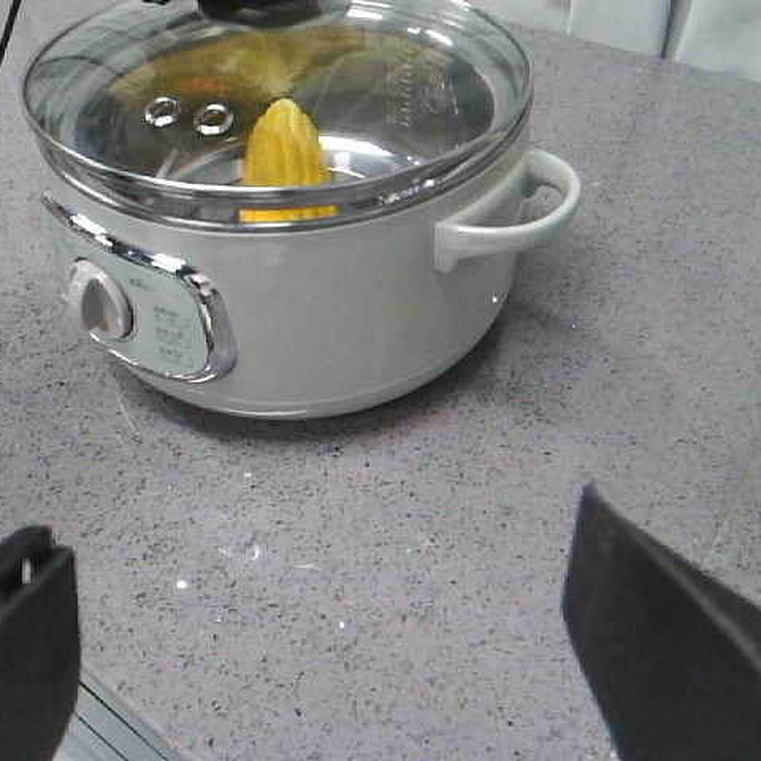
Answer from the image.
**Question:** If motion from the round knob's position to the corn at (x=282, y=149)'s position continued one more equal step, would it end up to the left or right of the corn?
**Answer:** right

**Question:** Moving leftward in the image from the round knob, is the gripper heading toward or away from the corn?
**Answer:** away from

